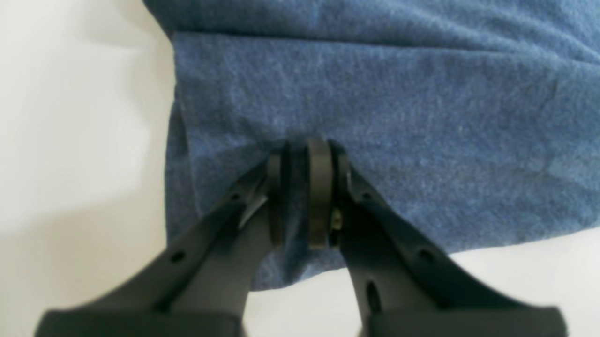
The 3D distance between the spot at (387, 92) and the spot at (125, 220) comes to 5.2 inches.
The spot at (493, 117) appears at a camera distance of 5.0 inches.
The spot at (387, 92) lies at roughly 4.6 inches from the camera.
The camera sees the spot at (502, 69) at a depth of 4.8 inches.
The z-distance from the camera to the spot at (125, 220) is 4.4 inches.
The spot at (170, 75) sits 4.4 inches from the camera.
